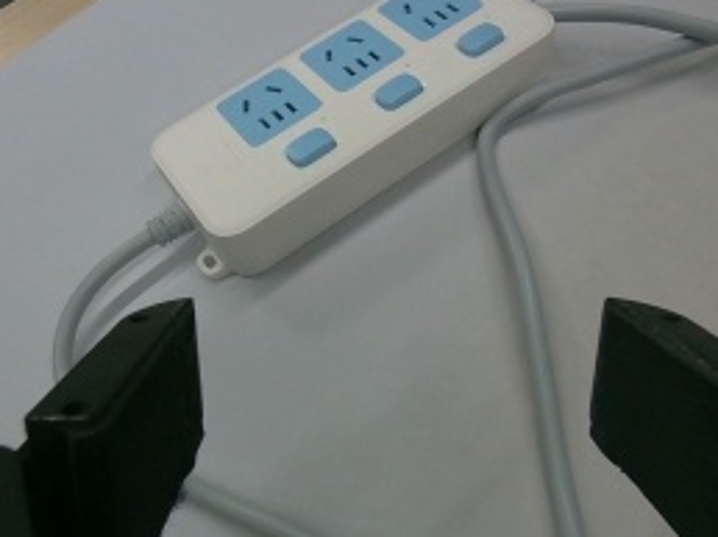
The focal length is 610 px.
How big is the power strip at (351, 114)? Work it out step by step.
Actual span ~ 16.8 cm
Endpoints: (192, 213), (533, 2)
Apparent span = sqrt((533 - 192)**2 + (213 - 2)**2) = 401 px
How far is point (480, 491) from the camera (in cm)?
18.8
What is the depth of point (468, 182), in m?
0.250
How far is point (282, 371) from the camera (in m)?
0.221
